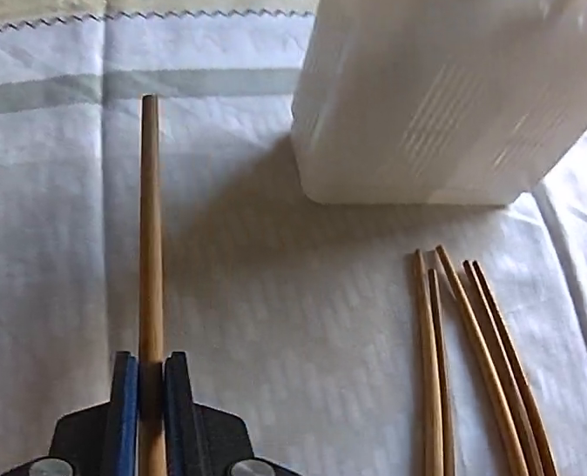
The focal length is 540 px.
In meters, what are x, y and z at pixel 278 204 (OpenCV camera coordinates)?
(-0.007, -0.015, 0.244)

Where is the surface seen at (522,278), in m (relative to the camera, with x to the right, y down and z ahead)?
(0.121, 0.020, 0.261)

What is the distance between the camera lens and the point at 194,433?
0.09 metres

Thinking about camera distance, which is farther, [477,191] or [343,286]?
[477,191]

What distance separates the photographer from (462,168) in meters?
0.24

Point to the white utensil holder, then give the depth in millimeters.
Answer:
(466,60), 175 millimeters

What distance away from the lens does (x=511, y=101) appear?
199mm

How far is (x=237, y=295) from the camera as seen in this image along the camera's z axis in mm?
217

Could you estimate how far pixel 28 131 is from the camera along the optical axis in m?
0.23

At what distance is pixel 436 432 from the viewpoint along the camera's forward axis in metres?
0.20

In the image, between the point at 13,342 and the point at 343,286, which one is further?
the point at 343,286

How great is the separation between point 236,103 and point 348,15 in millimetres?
110

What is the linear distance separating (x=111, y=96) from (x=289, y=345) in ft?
0.50

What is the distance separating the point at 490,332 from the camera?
0.24 metres

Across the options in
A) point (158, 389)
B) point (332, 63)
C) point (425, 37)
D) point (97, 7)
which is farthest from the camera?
point (97, 7)

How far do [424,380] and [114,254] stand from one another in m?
0.14

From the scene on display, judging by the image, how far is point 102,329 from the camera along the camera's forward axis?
19.5cm

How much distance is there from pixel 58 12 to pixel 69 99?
0.08 m
